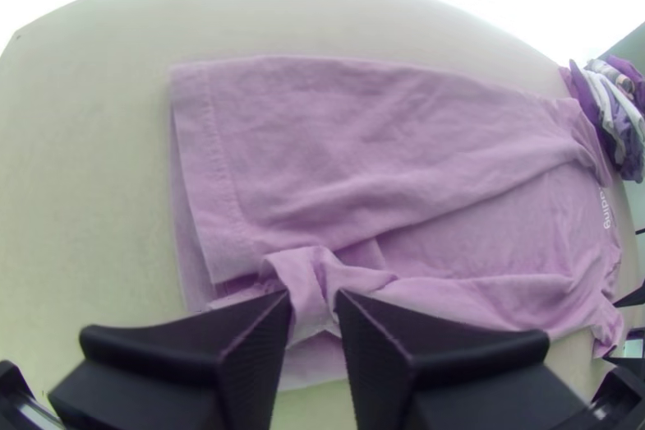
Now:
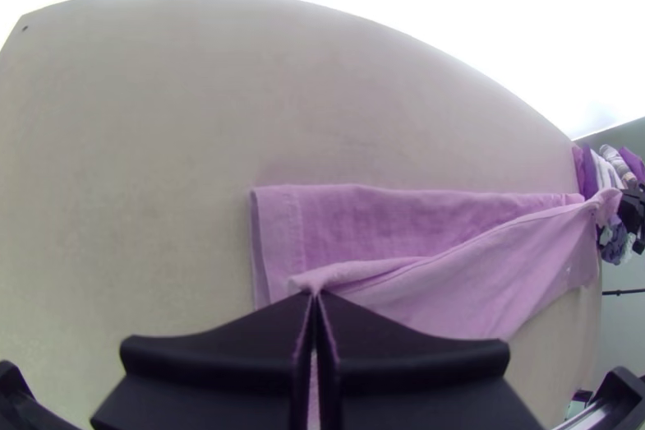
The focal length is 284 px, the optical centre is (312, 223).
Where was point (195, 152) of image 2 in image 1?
[133, 66]
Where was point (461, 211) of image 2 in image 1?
[401, 77]
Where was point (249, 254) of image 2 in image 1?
[168, 122]
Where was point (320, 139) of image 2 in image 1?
[237, 39]
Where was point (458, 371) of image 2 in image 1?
on the gripper
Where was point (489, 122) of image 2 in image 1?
[434, 25]
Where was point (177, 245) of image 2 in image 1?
[112, 126]
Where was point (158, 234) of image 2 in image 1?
[99, 122]
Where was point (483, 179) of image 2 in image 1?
[433, 64]
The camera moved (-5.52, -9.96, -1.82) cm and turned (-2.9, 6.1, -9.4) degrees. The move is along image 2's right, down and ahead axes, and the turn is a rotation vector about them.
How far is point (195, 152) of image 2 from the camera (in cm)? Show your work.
Match in image 1: (133, 66)
Lens distortion: too large to triangulate
Depth by eye ≈ 14.8 cm
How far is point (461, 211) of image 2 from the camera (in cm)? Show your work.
Match in image 1: (401, 77)
Lens distortion: too large to triangulate
Depth by eye ≈ 20.7 cm
